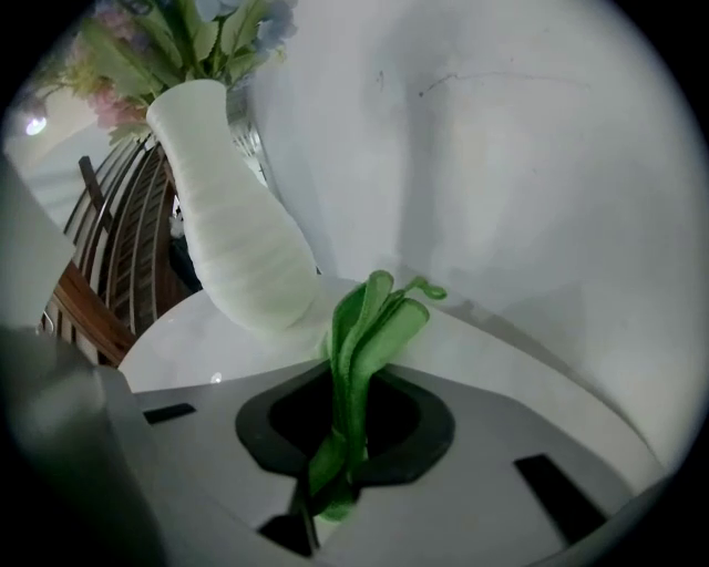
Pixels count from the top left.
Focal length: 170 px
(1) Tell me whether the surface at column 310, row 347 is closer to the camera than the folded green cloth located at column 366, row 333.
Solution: No
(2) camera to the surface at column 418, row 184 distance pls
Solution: 17cm
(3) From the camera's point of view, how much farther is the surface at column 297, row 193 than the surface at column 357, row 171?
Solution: 62cm
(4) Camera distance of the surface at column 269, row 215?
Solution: 11cm
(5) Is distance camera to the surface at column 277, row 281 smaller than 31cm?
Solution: Yes
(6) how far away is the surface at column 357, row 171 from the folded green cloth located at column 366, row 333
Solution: 28cm
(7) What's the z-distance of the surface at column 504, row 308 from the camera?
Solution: 13cm
